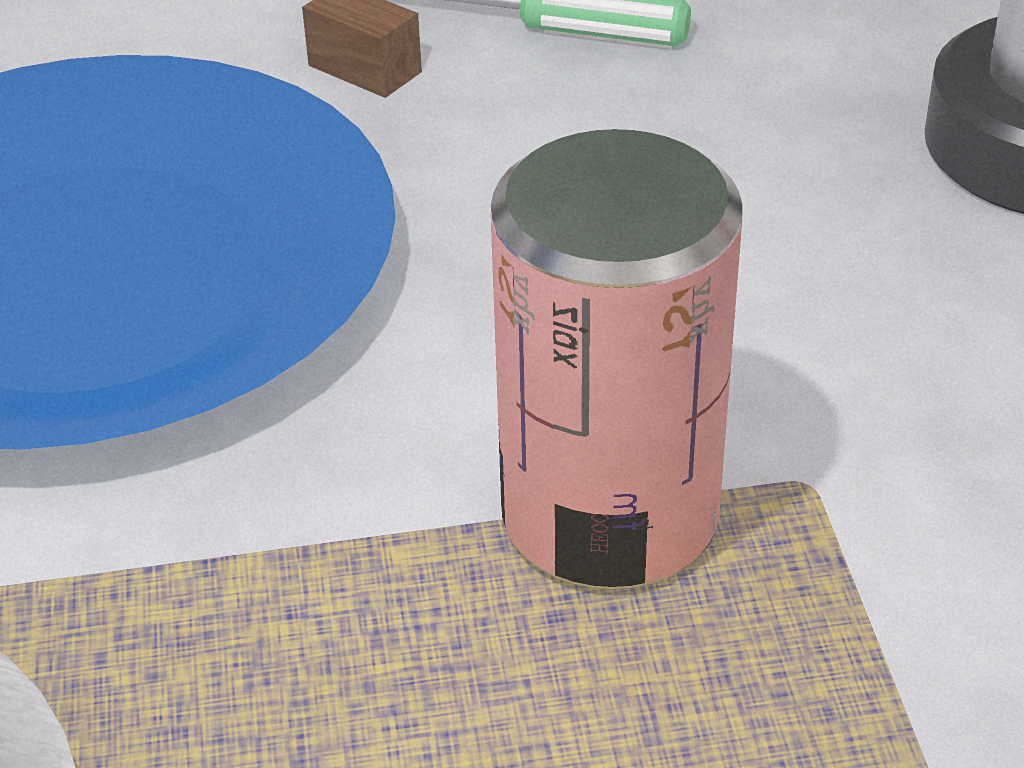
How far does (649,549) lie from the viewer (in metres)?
0.531

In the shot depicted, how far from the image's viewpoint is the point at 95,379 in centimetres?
61.4

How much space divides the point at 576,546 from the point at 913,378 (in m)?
0.148

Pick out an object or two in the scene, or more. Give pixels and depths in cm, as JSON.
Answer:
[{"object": "can", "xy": [613, 353], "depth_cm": 47.9}]

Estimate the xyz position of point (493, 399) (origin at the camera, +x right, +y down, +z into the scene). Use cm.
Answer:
(-0.6, 0.5, 60.9)

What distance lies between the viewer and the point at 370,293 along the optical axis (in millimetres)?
651

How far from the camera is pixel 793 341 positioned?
0.627m

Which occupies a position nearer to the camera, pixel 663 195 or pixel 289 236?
pixel 663 195

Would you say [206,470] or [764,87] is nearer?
[206,470]

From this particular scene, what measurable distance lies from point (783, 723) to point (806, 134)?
0.930 ft

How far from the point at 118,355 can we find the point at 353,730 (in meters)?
0.178

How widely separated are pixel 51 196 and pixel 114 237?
0.123 ft

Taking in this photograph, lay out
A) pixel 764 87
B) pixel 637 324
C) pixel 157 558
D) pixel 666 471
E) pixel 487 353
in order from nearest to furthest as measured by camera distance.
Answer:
pixel 637 324 < pixel 666 471 < pixel 157 558 < pixel 487 353 < pixel 764 87

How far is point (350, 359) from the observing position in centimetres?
62.5

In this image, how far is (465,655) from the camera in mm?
528

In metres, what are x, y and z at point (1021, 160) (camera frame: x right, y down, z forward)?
(0.180, -0.079, 0.658)

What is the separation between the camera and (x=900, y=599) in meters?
0.542

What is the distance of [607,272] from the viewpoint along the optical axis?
1.522ft
